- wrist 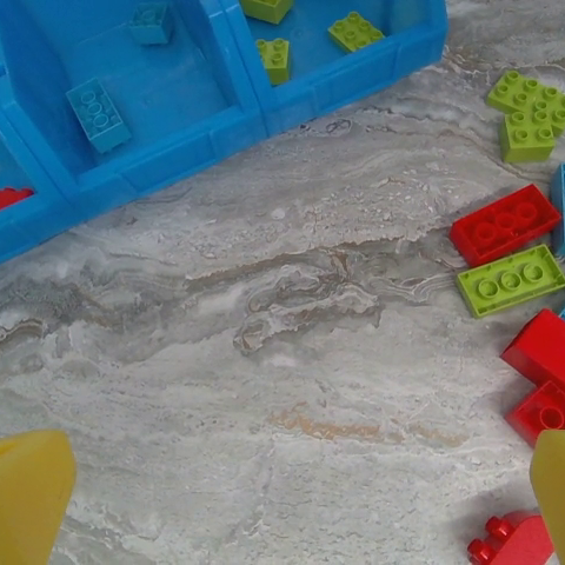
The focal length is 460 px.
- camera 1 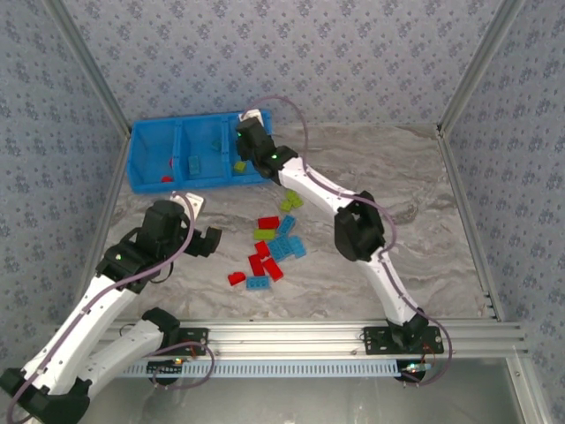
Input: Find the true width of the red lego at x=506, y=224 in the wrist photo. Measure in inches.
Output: 1.4 inches.
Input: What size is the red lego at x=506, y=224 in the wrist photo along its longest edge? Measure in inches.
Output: 2.7 inches.
